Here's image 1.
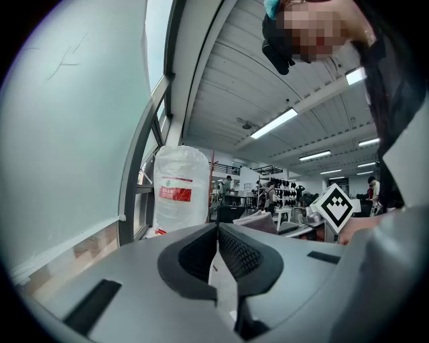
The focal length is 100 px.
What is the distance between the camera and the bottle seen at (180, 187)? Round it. 0.4m
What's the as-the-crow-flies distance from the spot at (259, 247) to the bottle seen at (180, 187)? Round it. 0.4m
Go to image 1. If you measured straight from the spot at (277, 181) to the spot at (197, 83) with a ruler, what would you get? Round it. 3.9m
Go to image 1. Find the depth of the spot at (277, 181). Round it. 3.6m
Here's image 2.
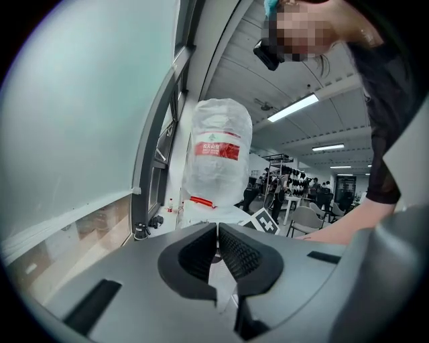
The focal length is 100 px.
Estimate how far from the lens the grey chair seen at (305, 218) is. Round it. 1.0m
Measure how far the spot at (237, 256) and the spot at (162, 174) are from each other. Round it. 1.7m
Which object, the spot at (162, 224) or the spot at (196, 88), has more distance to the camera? the spot at (196, 88)
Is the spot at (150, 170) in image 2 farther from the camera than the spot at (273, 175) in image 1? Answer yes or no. no
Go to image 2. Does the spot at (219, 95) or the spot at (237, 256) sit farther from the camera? the spot at (219, 95)
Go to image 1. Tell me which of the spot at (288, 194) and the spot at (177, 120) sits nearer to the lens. the spot at (177, 120)
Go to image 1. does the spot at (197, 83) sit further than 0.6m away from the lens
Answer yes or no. yes
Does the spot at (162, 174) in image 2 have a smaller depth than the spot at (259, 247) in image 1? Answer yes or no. no
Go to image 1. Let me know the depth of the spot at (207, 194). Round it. 0.5m
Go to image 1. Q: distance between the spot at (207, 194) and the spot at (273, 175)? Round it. 4.6m
